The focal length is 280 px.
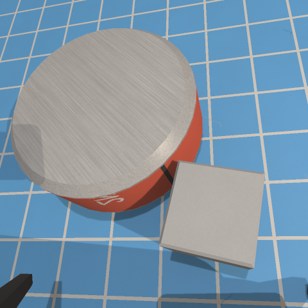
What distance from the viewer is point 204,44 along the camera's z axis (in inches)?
6.28

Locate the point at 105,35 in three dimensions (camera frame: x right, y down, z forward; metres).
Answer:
(-0.023, -0.056, 0.132)

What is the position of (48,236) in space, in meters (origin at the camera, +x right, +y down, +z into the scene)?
(-0.051, 0.040, 0.137)

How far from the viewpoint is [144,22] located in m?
0.179

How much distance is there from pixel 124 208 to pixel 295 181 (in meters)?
0.076

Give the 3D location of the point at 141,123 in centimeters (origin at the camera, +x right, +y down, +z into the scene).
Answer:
(-0.5, -1.2, 10.7)

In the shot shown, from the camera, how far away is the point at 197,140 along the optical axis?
12.4 centimetres

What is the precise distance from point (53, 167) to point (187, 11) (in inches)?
5.09

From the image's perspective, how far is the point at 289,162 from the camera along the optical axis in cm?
12.1

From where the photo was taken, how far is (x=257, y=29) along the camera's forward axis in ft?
0.505

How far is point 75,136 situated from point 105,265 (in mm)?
59

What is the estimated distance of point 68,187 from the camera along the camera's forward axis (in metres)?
0.105

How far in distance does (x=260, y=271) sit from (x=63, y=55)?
12.9 centimetres

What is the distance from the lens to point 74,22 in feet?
0.644

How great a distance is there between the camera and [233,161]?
0.419 feet

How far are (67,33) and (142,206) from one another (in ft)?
0.446

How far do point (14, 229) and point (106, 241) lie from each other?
0.051 metres

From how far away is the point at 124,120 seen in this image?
110 millimetres
